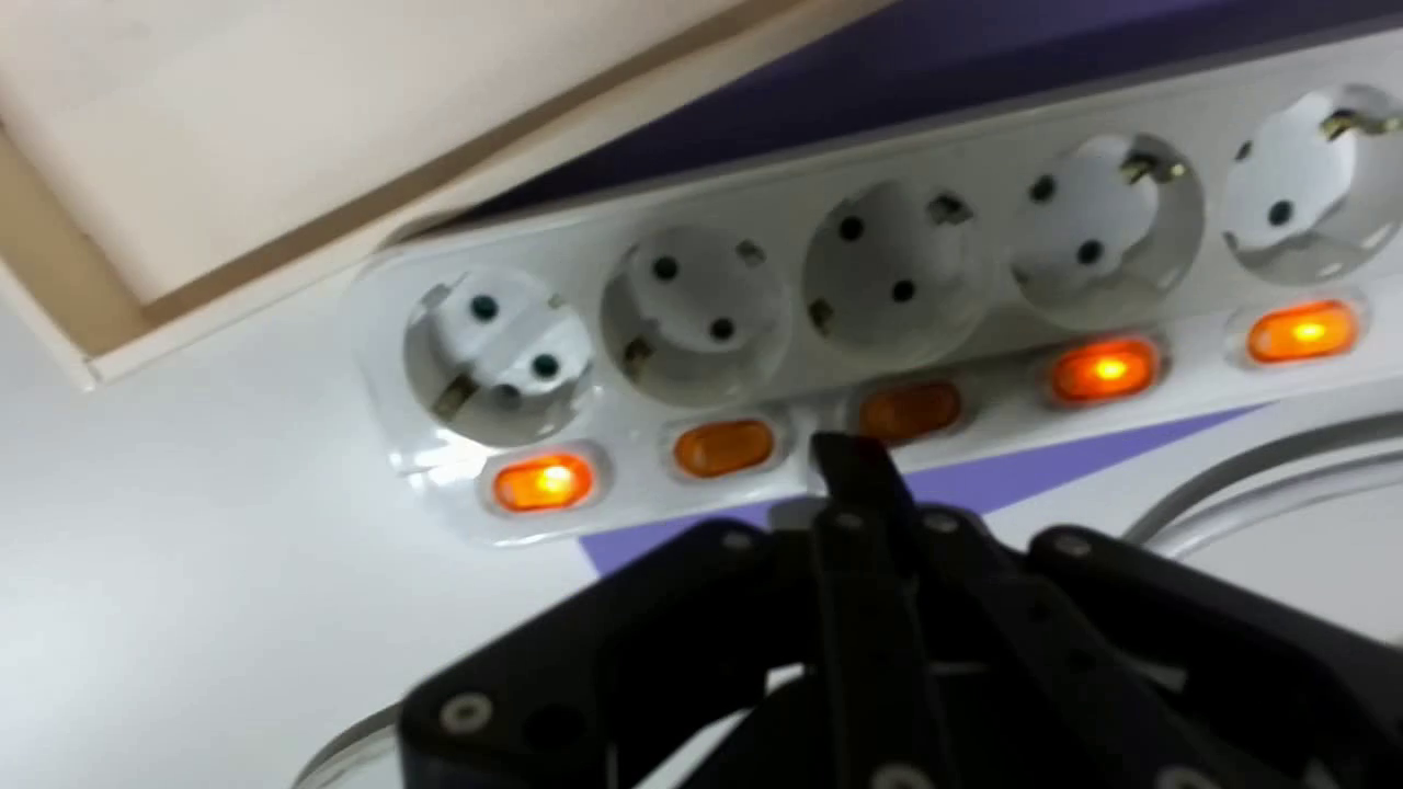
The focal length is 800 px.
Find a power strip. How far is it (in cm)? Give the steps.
Pixel: (1156, 209)
Endpoints: (867, 140), (932, 466)
Size in the image = √((932 − 867)² + (466 − 140)²) = 332 px
True size ≈ 7.3 cm
Distance from the camera = focal length × true size / size in the image = 800 × 7.3 / 332 = 17.6 cm
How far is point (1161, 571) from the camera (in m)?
0.114
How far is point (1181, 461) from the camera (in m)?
0.226
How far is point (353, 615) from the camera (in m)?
0.234
